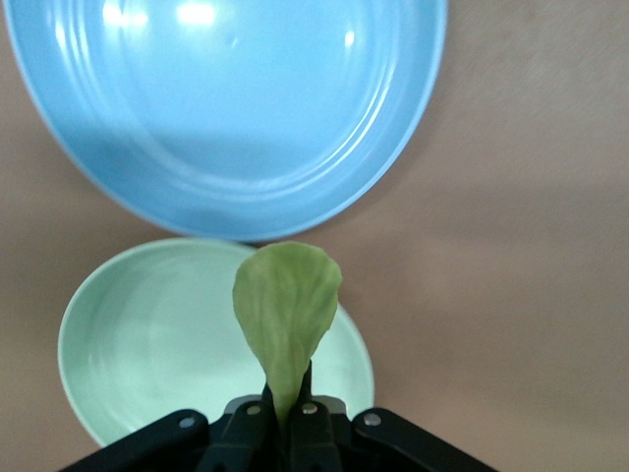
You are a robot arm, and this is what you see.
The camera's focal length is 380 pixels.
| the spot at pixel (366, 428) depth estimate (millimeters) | 105 |
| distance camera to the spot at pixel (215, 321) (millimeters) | 245 |
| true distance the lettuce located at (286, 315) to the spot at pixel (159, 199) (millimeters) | 111 |
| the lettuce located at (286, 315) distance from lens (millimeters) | 138 |
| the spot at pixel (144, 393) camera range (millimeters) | 268 |
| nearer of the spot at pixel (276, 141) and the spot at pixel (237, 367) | spot at pixel (276, 141) |
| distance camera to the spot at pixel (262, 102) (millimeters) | 197 |
